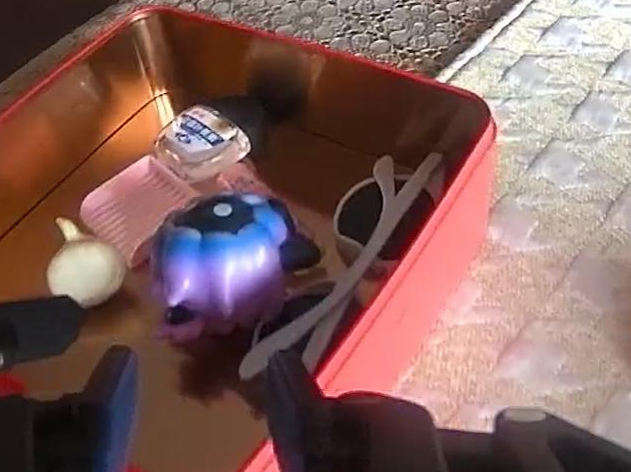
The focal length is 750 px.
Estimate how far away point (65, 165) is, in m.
0.36
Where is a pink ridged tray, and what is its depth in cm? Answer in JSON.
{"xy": [137, 208], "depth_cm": 32.5}
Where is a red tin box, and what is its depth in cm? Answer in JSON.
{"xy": [421, 269], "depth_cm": 23.2}
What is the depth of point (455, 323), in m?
0.27
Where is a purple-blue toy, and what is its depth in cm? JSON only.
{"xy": [221, 264], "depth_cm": 24.7}
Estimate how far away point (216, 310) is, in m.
0.25
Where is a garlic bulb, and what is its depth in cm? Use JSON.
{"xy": [85, 272], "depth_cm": 28.4}
